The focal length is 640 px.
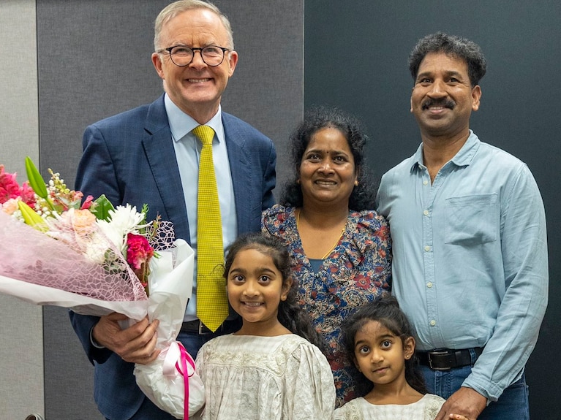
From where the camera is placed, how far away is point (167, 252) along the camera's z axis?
1.93 metres

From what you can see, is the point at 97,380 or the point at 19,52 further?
the point at 19,52

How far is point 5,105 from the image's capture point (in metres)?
3.49

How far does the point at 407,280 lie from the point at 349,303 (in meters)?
0.22

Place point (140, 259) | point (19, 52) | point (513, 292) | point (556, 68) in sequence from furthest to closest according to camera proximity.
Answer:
point (19, 52) → point (556, 68) → point (513, 292) → point (140, 259)

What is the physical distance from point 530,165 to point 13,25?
2761mm

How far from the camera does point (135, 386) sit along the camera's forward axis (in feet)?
7.06

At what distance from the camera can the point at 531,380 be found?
2.99m

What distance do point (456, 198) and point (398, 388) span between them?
0.67m

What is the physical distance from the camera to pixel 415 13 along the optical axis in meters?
3.05

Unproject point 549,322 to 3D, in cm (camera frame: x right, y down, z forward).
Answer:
(125, 52, 297)

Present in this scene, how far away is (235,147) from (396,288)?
0.76 meters

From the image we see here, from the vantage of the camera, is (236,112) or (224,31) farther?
(236,112)

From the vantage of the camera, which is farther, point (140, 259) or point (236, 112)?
point (236, 112)

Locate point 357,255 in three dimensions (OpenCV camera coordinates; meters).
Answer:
(0.27, 0.16, 2.24)

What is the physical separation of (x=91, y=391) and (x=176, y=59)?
212cm

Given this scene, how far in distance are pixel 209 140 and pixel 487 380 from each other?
47.6 inches

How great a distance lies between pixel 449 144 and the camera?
2280mm

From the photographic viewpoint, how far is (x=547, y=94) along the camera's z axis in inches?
116

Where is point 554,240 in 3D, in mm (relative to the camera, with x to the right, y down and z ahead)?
(1281, 143, 2981)

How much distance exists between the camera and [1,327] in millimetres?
3562

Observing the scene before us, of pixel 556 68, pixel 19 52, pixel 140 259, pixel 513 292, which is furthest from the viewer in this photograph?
pixel 19 52

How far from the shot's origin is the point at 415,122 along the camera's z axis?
3.09 m
